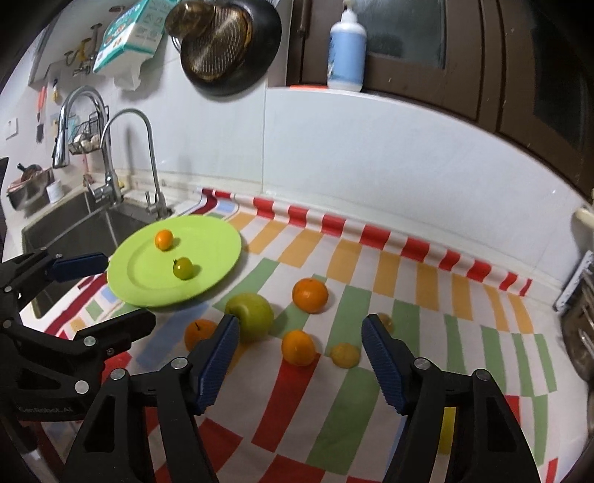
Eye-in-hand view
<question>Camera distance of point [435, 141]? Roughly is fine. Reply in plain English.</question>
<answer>About 11 inches.</answer>
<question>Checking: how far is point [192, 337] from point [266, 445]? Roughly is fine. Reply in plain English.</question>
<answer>Estimated: 5 inches.</answer>
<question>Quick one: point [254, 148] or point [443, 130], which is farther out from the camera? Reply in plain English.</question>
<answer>I'd go with point [254, 148].</answer>
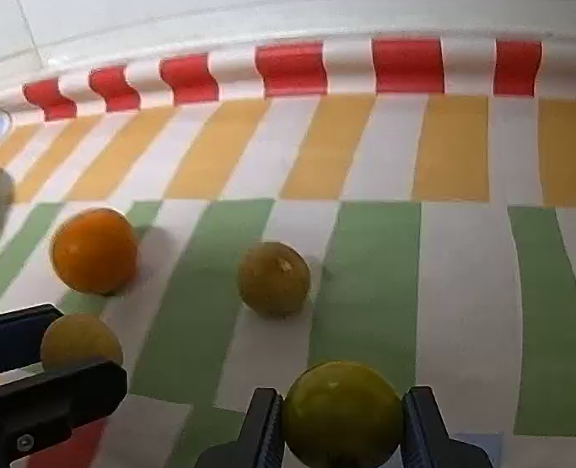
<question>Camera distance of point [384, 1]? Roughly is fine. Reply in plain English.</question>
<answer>About 12 inches.</answer>
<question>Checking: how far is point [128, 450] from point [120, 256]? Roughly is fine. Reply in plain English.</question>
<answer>Estimated: 3 inches.</answer>
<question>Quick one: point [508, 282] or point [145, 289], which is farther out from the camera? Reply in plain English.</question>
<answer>I'd go with point [145, 289].</answer>
